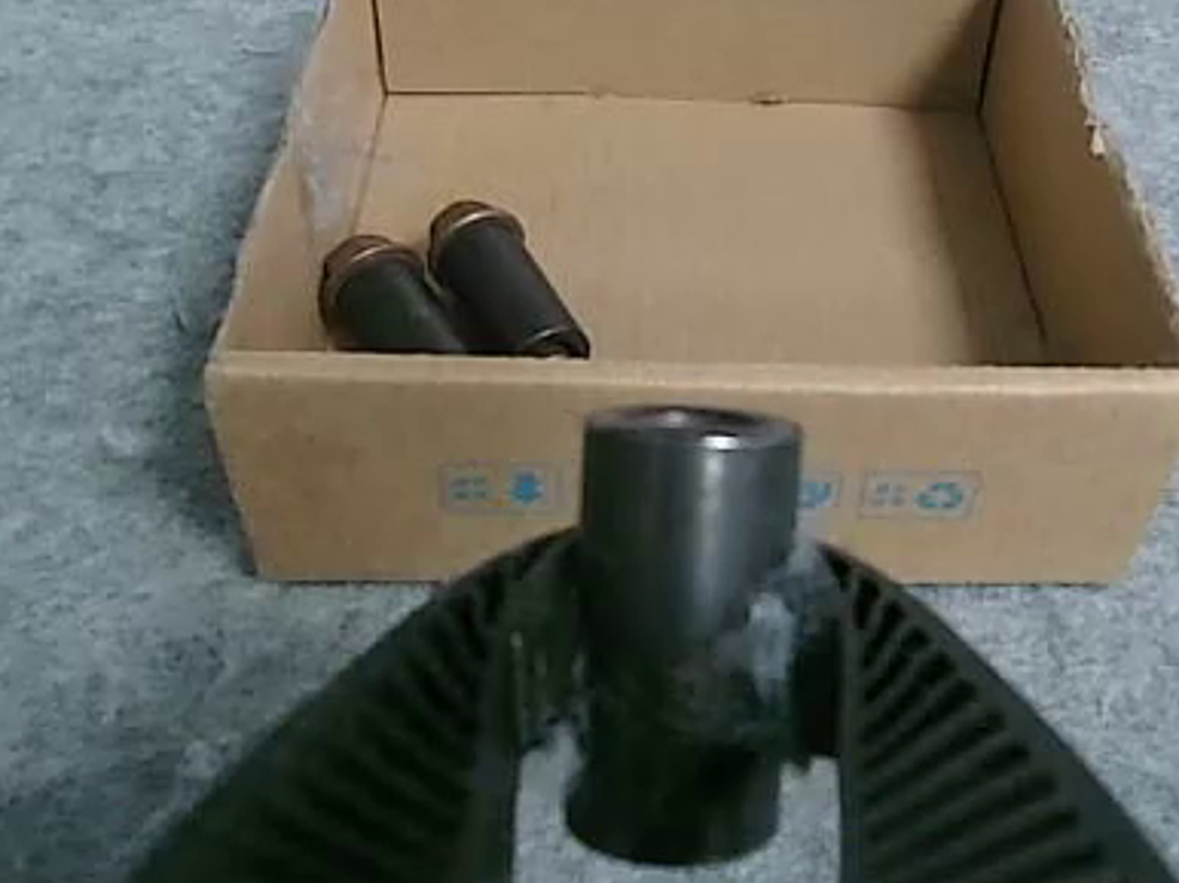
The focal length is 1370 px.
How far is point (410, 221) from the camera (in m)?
0.30
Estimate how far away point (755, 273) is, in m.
0.30
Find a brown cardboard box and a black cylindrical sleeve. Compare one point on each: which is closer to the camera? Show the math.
Brown cardboard box: at (1024, 484), depth ≈ 22.3 cm
Black cylindrical sleeve: at (691, 465), depth ≈ 11.7 cm
Comparison: 11.7 < 22.3
Closer: black cylindrical sleeve
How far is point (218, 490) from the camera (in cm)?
24.4
